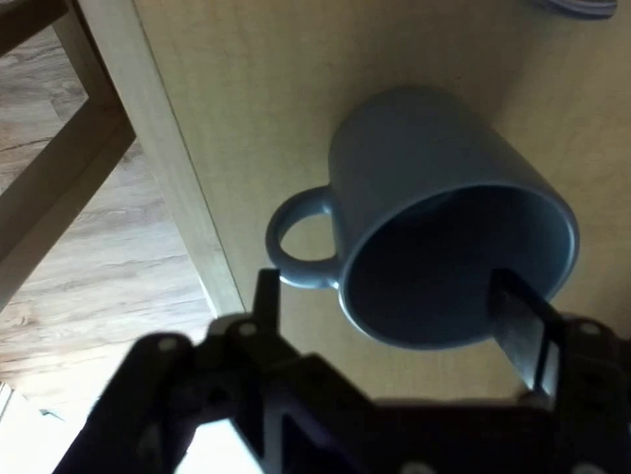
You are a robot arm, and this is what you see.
### What's the camera's distance to pixel (x=30, y=297)? Tell me briefly.
1325 mm from the camera.

### What's the depth to pixel (x=436, y=112)? Tell me briefly.
Around 194 mm.

### Which is the more faraway one, pixel (x=22, y=160) or the tan table at (x=612, y=119)? Tell me briefly.
Pixel (x=22, y=160), I'd say.

### For this image, determine the depth of pixel (x=23, y=362). Tell me briefly.
Somewhere near 1500 mm.

### Pixel (x=399, y=236) from the tan table at (x=612, y=119), distance? Answer in a sentence.
The distance is about 125 mm.

### Give the 3D distance separating pixel (x=22, y=160) and pixel (x=436, y=112). Tell me briefly.
Roughly 1136 mm in a straight line.

### Guess how far pixel (x=162, y=319) is from the lens. Tell me briefly.
About 1431 mm from the camera.

